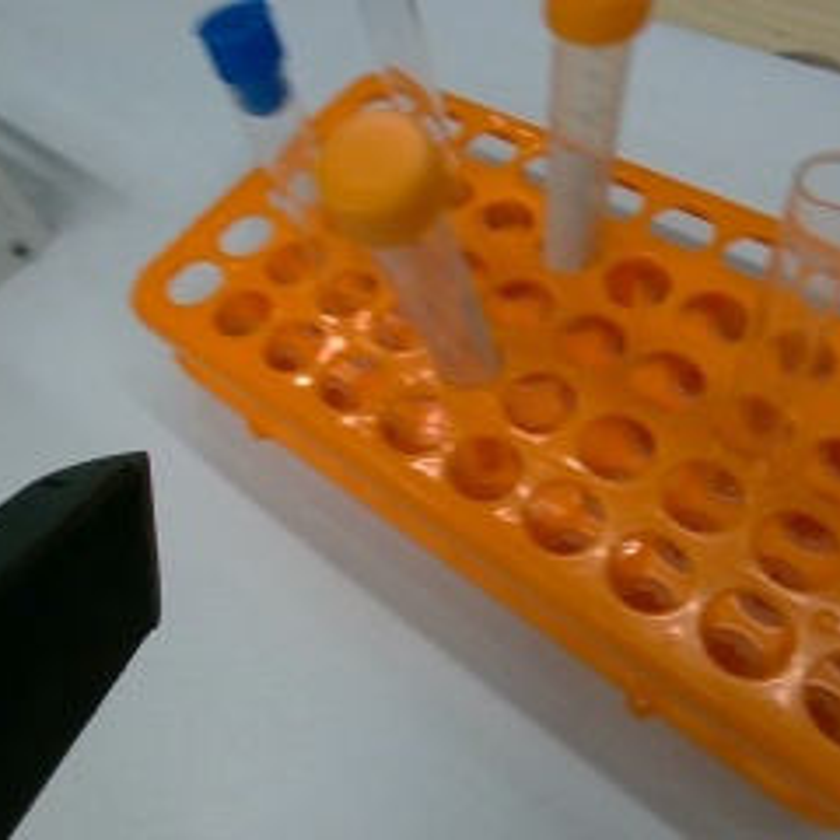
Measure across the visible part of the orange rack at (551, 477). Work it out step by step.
True size ≈ 12.6 cm
Edges: (516, 611), (711, 196)
Apparent size = √((711 − 516)² + (611 − 196)²) = 459 px
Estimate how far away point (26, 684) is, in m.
0.069
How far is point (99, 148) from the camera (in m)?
0.354
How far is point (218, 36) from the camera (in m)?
0.155
